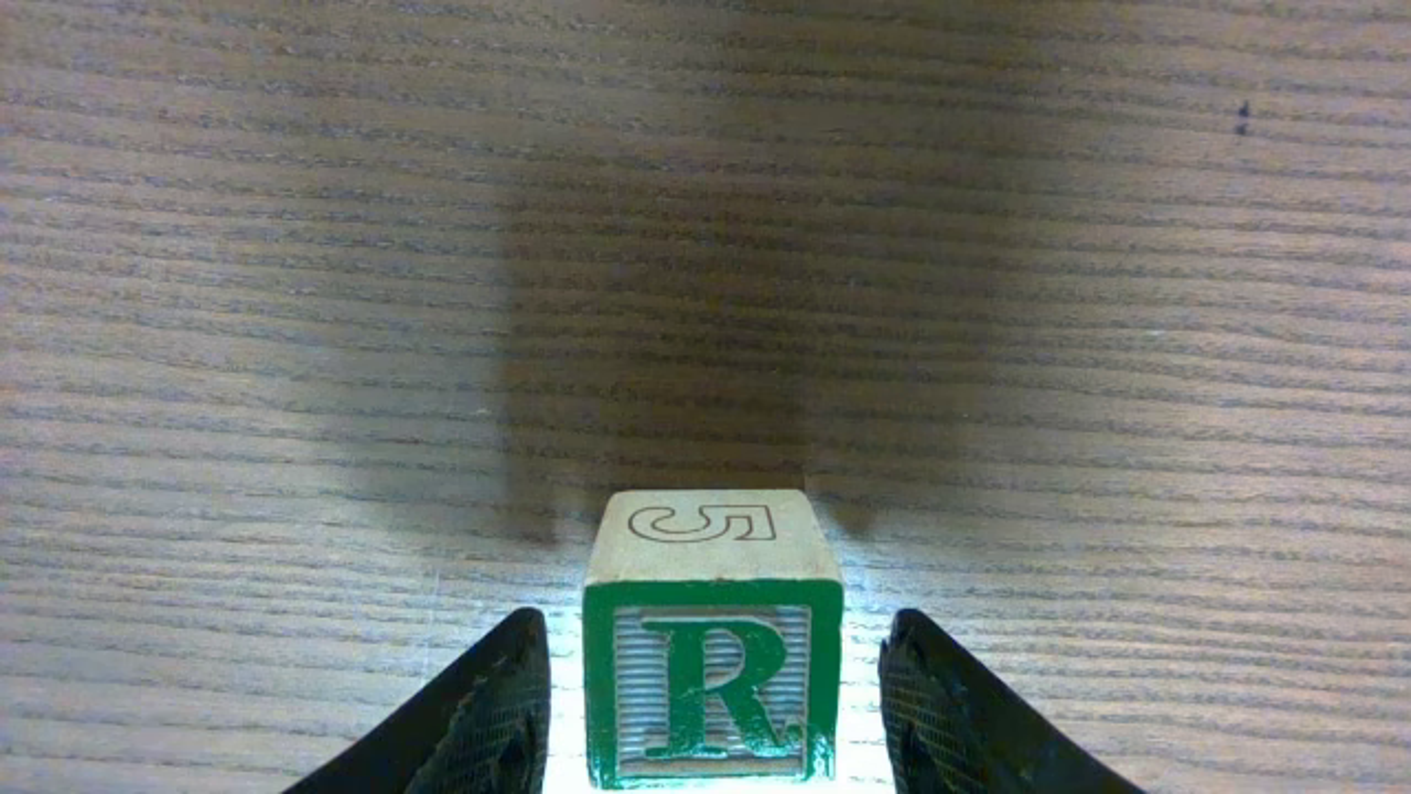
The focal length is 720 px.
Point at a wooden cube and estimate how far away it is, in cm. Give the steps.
Pixel: (713, 594)
Opposite edges: (585, 640), (839, 634)
Apparent size = √((839 − 585)² + (640 − 634)²) = 254 px
Real size ≈ 2.9 cm
Depth = focal length × real size / apparent size = 720 × 2.9 / 254 = 8.2 cm
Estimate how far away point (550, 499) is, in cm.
11.0
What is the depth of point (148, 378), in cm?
10.4
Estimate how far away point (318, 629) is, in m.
0.113
